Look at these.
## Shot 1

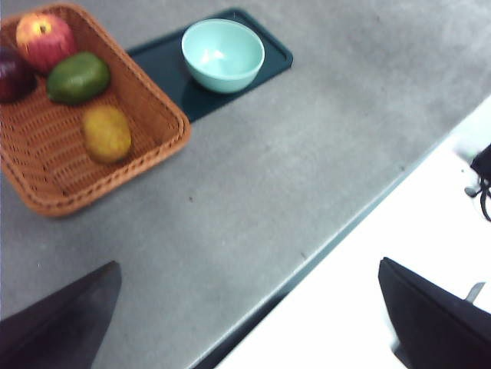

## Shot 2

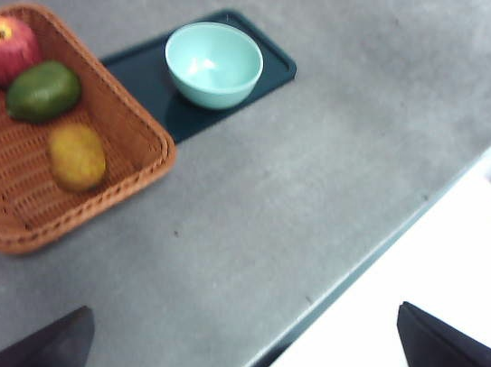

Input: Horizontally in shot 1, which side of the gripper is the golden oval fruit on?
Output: left
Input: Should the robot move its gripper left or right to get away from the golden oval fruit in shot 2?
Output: right
